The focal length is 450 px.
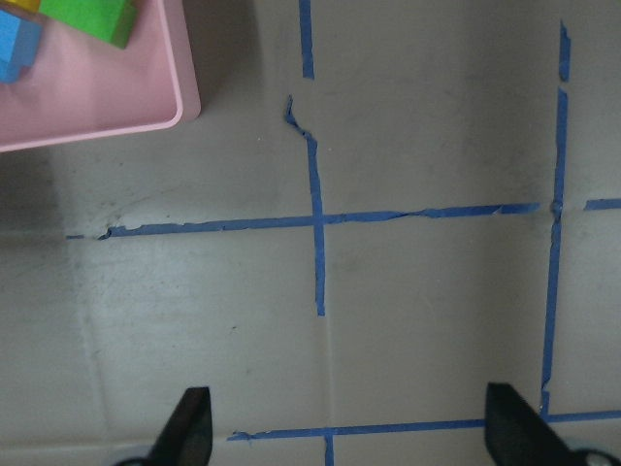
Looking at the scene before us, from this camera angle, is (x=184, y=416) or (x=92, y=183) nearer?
(x=184, y=416)

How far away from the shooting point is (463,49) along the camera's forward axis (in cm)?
41.6

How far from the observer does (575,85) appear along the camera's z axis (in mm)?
424

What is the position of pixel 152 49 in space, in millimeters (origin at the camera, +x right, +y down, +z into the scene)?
(-146, -168, 411)

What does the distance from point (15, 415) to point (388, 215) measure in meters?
0.461

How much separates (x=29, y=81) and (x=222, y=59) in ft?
0.593

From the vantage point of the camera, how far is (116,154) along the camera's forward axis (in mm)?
433

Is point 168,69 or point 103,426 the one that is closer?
point 168,69

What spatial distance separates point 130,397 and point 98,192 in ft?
0.736

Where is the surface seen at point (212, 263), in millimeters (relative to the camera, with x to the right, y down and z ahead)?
(-101, 31, 458)

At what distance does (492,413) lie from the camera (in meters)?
0.140

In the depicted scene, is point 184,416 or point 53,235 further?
point 53,235

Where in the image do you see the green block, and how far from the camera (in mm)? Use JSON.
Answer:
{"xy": [92, 17], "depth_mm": 373}

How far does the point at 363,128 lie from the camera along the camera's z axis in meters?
0.430

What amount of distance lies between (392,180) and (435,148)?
0.166 ft

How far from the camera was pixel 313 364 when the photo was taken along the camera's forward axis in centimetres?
48.4

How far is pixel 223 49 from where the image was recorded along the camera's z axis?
41.3 centimetres

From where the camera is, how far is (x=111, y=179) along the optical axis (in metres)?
0.438
